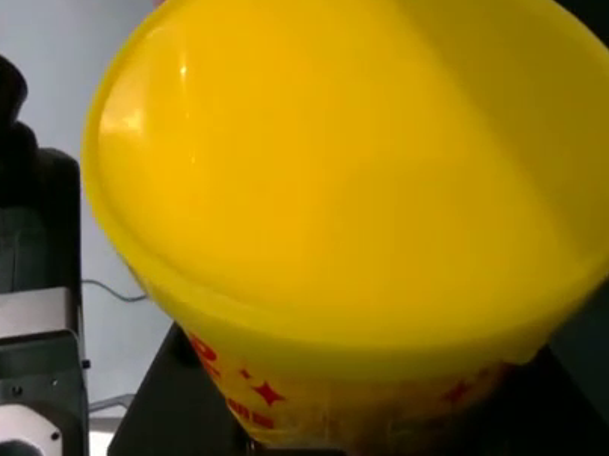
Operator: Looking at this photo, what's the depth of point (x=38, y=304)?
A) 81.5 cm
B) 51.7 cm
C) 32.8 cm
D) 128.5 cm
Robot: B
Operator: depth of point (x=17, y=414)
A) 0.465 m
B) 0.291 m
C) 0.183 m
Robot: A
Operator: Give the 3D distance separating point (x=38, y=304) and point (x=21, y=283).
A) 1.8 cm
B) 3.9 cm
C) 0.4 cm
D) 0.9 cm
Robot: B
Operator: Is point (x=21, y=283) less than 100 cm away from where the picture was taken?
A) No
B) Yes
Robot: B
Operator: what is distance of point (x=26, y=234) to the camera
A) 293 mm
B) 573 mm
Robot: B
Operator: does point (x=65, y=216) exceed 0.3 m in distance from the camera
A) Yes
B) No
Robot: A
